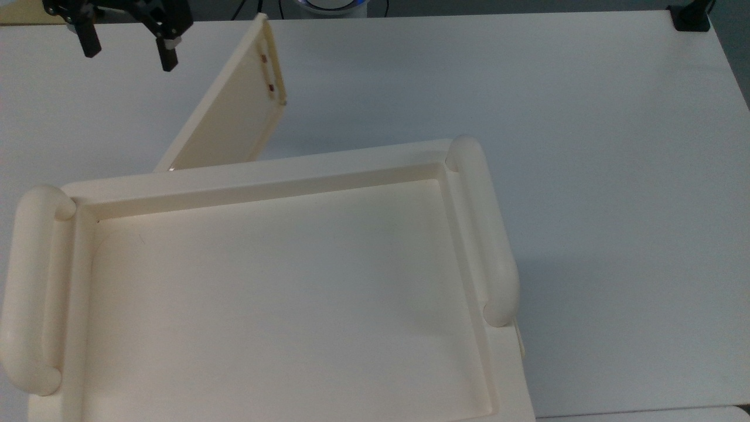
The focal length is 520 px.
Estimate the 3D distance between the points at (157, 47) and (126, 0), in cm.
5.2
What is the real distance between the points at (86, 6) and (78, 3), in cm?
1.4
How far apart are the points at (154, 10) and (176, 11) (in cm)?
3.1
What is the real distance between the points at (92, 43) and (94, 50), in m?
0.008
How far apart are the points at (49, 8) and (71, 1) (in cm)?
3.5
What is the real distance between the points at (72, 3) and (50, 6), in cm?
3.3
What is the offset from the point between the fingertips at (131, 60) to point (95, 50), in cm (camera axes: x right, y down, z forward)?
-4.1, -1.1, 0.3
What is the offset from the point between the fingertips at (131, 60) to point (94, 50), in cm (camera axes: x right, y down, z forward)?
-4.1, -1.1, 0.2
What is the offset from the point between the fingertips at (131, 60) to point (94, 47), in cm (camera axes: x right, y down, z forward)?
-4.1, -1.4, -0.1
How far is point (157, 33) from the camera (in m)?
0.527
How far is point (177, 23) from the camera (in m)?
0.515
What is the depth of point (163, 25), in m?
0.528
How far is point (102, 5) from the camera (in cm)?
52.1
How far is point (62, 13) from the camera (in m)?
0.543
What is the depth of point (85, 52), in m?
0.565
